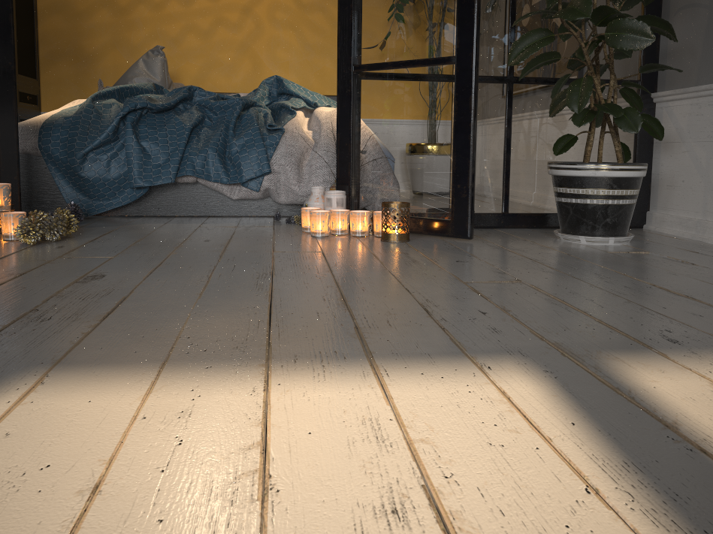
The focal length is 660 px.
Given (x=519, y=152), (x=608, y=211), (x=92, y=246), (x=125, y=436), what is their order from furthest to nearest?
(x=519, y=152) → (x=608, y=211) → (x=92, y=246) → (x=125, y=436)

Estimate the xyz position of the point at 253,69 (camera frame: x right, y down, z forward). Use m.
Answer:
(-0.82, -1.56, 5.19)

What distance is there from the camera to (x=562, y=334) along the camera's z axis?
119 cm

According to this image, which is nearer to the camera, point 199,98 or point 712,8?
point 712,8

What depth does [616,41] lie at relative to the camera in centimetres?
217

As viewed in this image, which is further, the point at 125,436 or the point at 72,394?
the point at 72,394

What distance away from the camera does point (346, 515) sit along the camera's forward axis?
0.60 m

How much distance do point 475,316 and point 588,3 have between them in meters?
1.23

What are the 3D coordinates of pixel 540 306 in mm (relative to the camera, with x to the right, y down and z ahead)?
(390, 84, 1412)

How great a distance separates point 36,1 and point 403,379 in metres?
5.10

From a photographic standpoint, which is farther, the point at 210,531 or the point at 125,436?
the point at 125,436

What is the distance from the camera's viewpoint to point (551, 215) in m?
2.89

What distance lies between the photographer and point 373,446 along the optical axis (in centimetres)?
74

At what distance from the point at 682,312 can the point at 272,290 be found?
89cm

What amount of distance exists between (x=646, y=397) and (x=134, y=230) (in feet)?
7.16

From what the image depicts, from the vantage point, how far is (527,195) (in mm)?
2874

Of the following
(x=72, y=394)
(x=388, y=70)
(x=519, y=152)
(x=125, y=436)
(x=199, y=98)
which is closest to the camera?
(x=125, y=436)

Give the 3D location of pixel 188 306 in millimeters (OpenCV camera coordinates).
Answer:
(-347, 80, 1388)

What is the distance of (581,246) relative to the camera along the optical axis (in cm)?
233

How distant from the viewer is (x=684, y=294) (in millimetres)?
1551

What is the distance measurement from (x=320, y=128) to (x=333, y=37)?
7.62 feet

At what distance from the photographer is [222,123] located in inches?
126

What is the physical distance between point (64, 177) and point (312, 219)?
4.38 ft
